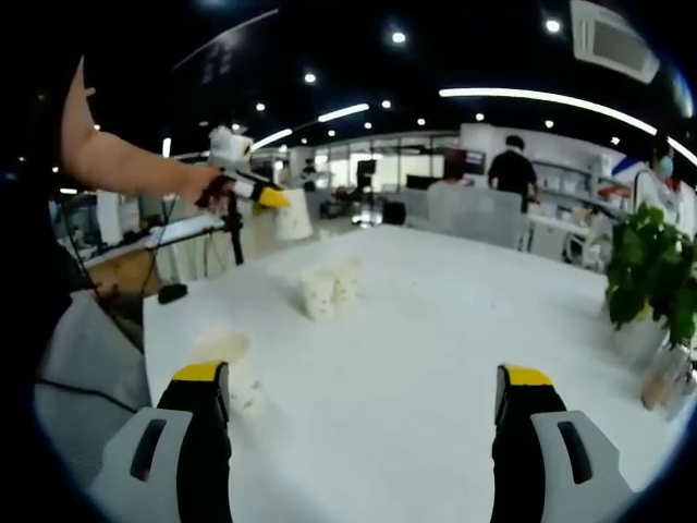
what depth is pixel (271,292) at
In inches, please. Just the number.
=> 20.6
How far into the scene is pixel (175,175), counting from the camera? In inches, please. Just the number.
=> 11.6
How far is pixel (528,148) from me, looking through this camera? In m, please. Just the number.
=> 3.257
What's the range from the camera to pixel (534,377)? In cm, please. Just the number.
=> 7.2
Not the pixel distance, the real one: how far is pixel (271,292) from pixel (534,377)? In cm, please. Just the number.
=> 53.6
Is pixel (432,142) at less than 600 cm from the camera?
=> Yes
